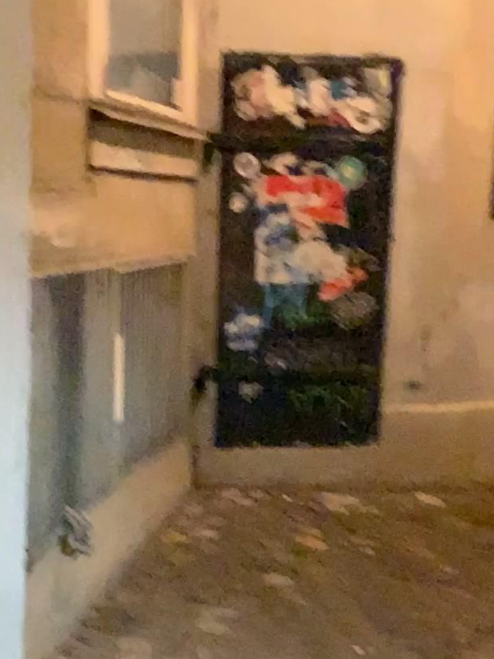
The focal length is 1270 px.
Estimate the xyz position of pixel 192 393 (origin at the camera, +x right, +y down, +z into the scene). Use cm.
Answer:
(-17, 21, 408)

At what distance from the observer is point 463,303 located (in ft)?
14.2

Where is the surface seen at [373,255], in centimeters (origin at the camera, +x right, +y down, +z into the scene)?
(42, -24, 427)

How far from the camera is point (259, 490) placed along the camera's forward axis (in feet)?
13.8

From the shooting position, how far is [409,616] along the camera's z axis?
335 centimetres

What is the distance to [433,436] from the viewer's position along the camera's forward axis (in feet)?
14.3

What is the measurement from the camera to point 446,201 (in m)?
4.29

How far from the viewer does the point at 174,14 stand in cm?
399

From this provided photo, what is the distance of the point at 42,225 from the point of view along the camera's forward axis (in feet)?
8.71

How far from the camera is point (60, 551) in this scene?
2859 millimetres

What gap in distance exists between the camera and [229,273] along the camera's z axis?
4.18 meters
